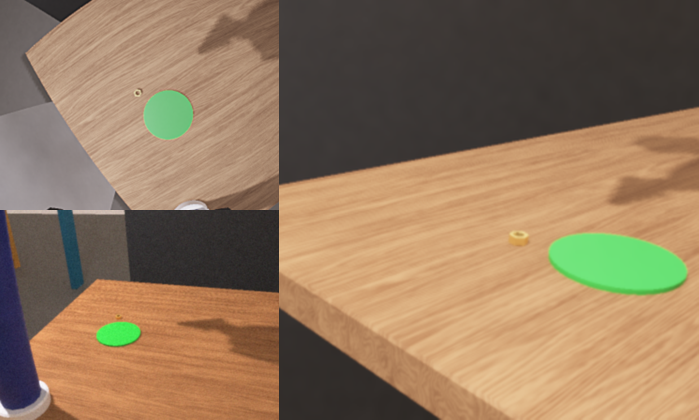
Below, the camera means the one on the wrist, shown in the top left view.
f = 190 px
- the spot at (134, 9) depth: 35.2 centimeters.
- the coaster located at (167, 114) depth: 37.1 centimeters.
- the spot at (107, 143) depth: 38.7 centimeters.
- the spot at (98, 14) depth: 35.5 centimeters.
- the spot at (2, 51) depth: 115.3 centimeters.
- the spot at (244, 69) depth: 35.8 centimeters.
